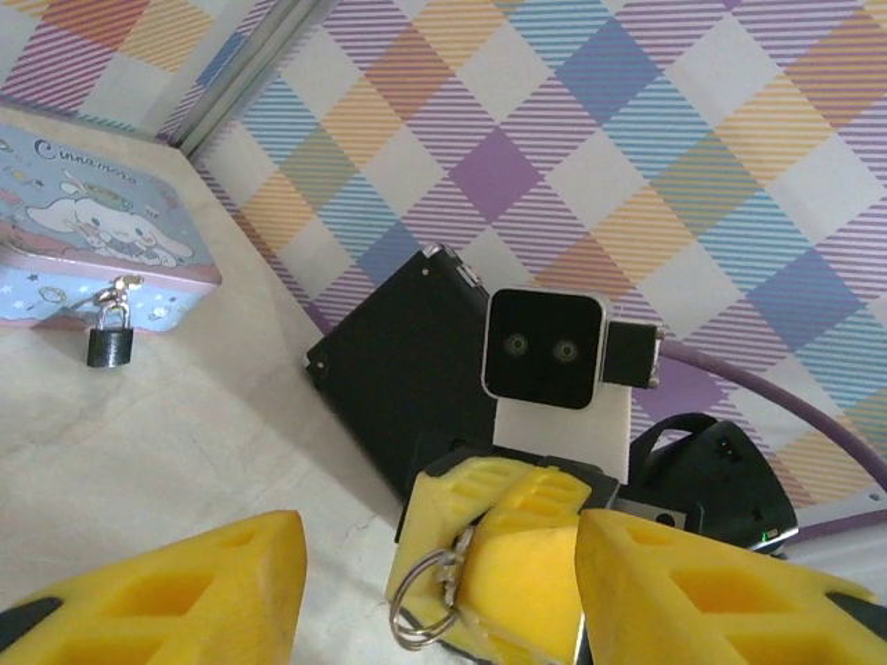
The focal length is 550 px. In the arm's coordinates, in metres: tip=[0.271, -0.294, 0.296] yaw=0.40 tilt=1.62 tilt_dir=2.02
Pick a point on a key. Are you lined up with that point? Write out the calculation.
Key: at (449, 568)
Spot straight below the gripper: below the picture
Offset right in the picture ~ 0.018 m
Offset up in the picture ~ 0.016 m
Picture right, in the arm's axes = (cos(yaw), sin(yaw)) = (cos(0.40), sin(0.40)) = (0.921, 0.389)
Picture up, in the arm's axes = (-sin(yaw), cos(yaw)) = (-0.389, 0.921)
Move = offset right * picture right + offset up * picture up = 0.018 * (0.921, 0.389) + 0.016 * (-0.389, 0.921) = (0.010, 0.022) m
New position = tip + move = (0.271, -0.294) + (0.010, 0.022) = (0.281, -0.272) m
Distance to move = sqrt(0.010**2 + 0.022**2) = 0.024 m
Lined up (within 0.02 m)? 0.024 >= 0.02, so no
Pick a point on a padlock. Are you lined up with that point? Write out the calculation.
Padlock: at (110, 337)
Spot straight below the gripper: below the picture
Offset right in the picture ~ -0.108 m
Offset up in the picture ~ 0.300 m
Picture right, in the arm's axes = (cos(yaw), sin(yaw)) = (cos(0.40), sin(0.40)) = (0.921, 0.389)
Picture up, in the arm's axes = (-sin(yaw), cos(yaw)) = (-0.389, 0.921)
Move = offset right * picture right + offset up * picture up = -0.108 * (0.921, 0.389) + 0.300 * (-0.389, 0.921) = (-0.216, 0.234) m
New position = tip + move = (0.271, -0.294) + (-0.216, 0.234) = (0.055, -0.060) m
Distance to move = sqrt((-0.216)**2 + 0.234**2) = 0.318 m
Lined up (within 0.02 m)? 0.318 >= 0.02, so no
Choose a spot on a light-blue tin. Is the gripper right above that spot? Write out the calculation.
Light-blue tin: at (83, 229)
Spot straight below the gripper: below the picture
Offset right in the picture ~ -0.168 m
Offset up in the picture ~ 0.308 m
Picture right, in the arm's axes = (cos(yaw), sin(yaw)) = (cos(0.40), sin(0.40)) = (0.921, 0.389)
Picture up, in the arm's axes = (-sin(yaw), cos(yaw)) = (-0.389, 0.921)
Move = offset right * picture right + offset up * picture up = -0.168 * (0.921, 0.389) + 0.308 * (-0.389, 0.921) = (-0.275, 0.218) m
New position = tip + move = (0.271, -0.294) + (-0.275, 0.218) = (-0.004, -0.076) m
Distance to move = sqrt((-0.275)**2 + 0.218**2) = 0.351 m
Lined up (within 0.02 m)? 0.351 >= 0.02, so no
